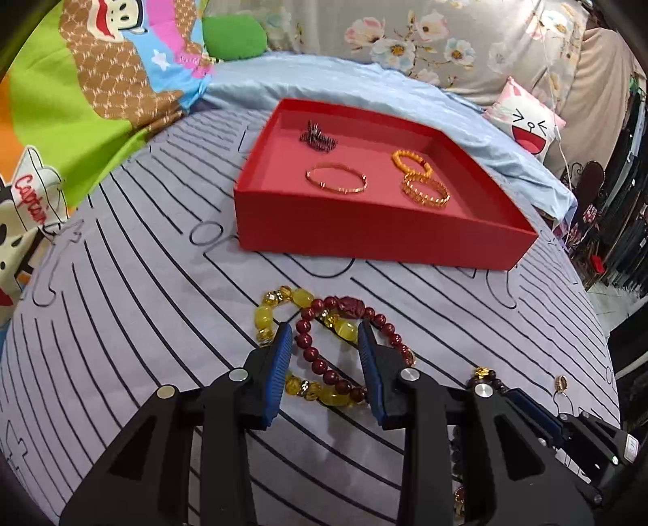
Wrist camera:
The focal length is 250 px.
I want to know how far the spot at pixel [129, 130] is from the camera. (Unit: cm) 23.7 cm
How far away from the viewer does the spot at pixel [336, 463] sit (cm)? 9.0 cm
How far off is the spot at pixel [445, 346] from whoever took this picture (cm)? 13.9 cm
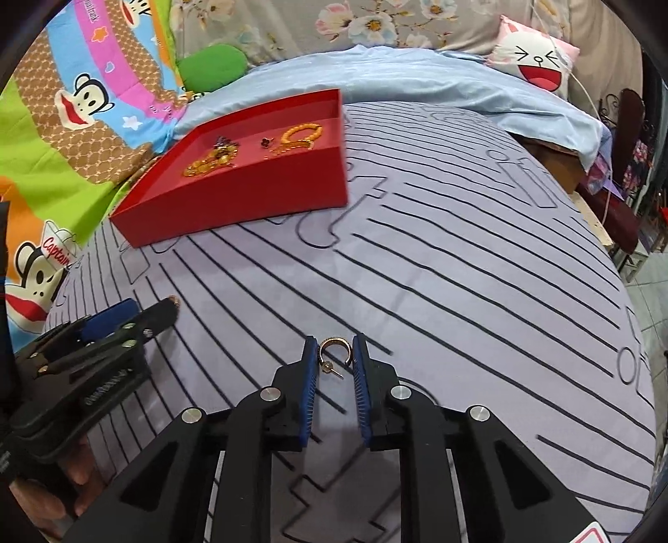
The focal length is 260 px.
I want to know how far the spot at pixel [485, 214] is from the camera. (Unit: cm) 16.5 cm
How far away from the viewer does the spot at pixel [272, 209] sit (cm)? 19.1 cm
How far off is the spot at pixel [336, 483] from whoever took this picture (cm)? 8.7 cm
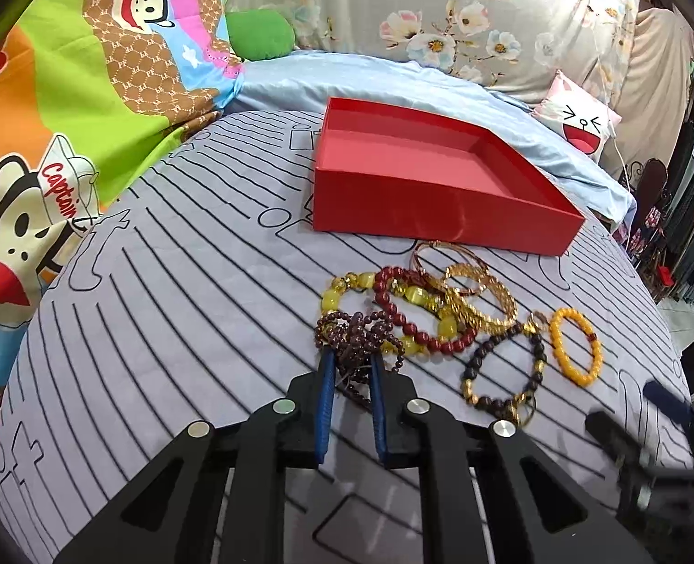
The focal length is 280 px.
I want to know how far the spot at pixel [468, 212] is from the camera. (Unit: cm) 18.3 cm
How far away from the viewer does the spot at pixel [587, 222] sit (cm)? 29.8 cm
How far off is the spot at pixel [339, 68] from whoever took this picture (cm)? 67.0 cm
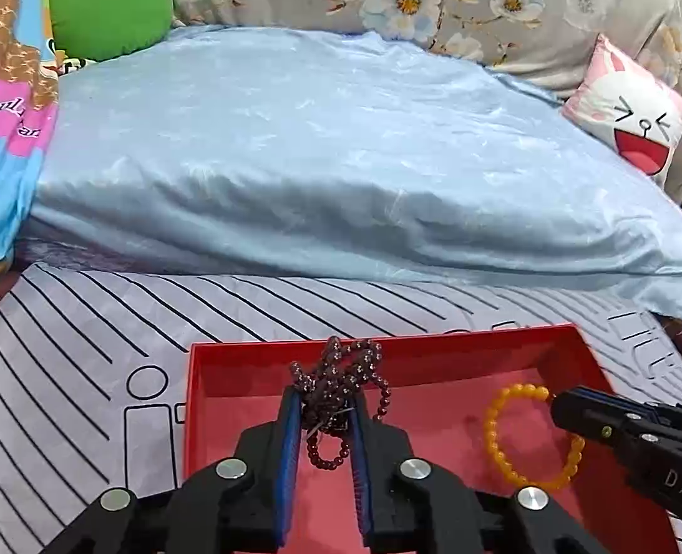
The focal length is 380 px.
I want to know how far the spot at pixel [25, 281] is from the camera. (Unit: cm) 23.2 cm
How far away from the viewer does the spot at pixel [30, 455] sit (cm)? 14.3 cm
How far off is the spot at pixel [268, 498] from whoever took this picture (cm)? 6.7 cm
